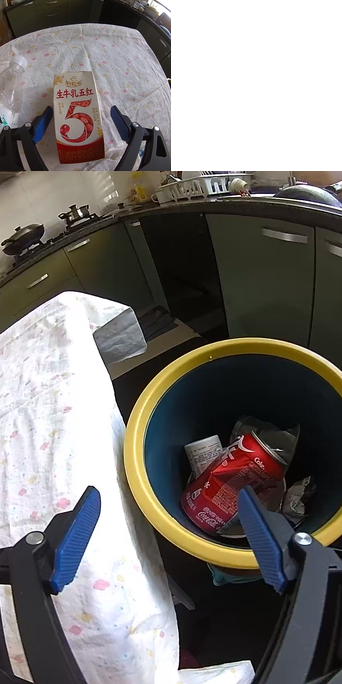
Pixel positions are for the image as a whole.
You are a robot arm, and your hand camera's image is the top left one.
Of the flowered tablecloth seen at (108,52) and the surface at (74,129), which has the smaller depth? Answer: The surface at (74,129).
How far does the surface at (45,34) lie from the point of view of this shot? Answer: 15.3 cm.
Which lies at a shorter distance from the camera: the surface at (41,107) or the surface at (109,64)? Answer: The surface at (41,107).
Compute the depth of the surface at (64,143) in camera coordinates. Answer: 7.1 cm.
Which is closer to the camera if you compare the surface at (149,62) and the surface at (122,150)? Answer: The surface at (122,150).
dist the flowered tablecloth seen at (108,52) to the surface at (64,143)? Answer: 19.3 cm.
